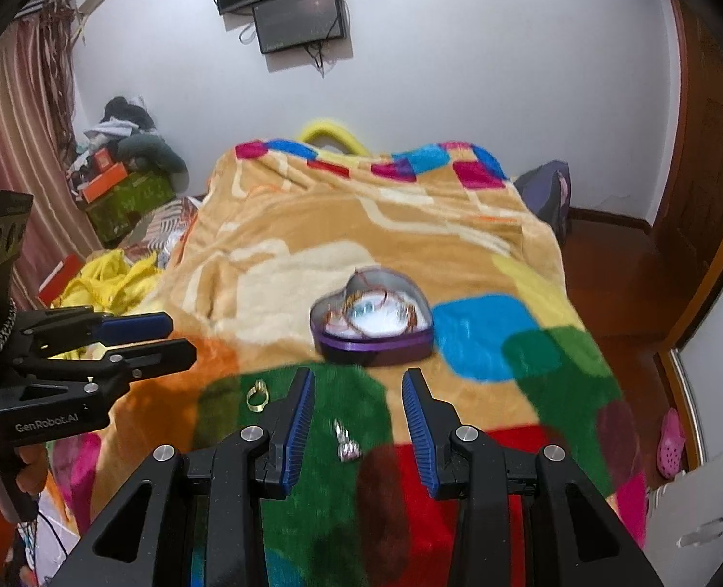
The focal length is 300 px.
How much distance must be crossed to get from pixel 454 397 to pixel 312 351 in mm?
123

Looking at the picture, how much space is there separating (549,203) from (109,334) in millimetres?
1460

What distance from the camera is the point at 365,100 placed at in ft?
3.90

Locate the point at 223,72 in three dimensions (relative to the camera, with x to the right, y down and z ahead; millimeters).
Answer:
(-692, -1141, 1089)

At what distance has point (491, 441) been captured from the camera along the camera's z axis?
2.85 inches

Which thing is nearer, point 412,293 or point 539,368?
point 539,368

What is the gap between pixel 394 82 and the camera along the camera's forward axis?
1.11m

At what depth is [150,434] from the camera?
0.17m

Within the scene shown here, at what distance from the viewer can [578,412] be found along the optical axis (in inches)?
6.84

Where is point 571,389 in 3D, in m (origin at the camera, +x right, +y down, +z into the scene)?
(0.173, 0.076, 0.190)

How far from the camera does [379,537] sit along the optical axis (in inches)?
5.12

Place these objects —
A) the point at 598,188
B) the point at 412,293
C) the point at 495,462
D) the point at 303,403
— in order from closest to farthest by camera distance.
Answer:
the point at 495,462 → the point at 303,403 → the point at 412,293 → the point at 598,188

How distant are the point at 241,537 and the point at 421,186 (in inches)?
28.08

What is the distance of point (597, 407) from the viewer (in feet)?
0.57

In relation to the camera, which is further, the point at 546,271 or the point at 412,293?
the point at 546,271

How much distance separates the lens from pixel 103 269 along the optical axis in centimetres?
53.5

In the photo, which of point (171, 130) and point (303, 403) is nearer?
point (303, 403)

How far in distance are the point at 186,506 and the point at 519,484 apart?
8.8 cm

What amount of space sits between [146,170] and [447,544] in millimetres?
1939

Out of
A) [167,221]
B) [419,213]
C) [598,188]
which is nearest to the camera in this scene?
[419,213]

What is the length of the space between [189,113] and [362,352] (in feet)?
5.79

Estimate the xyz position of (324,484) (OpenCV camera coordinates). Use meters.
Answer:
(-0.023, 0.121, 0.160)
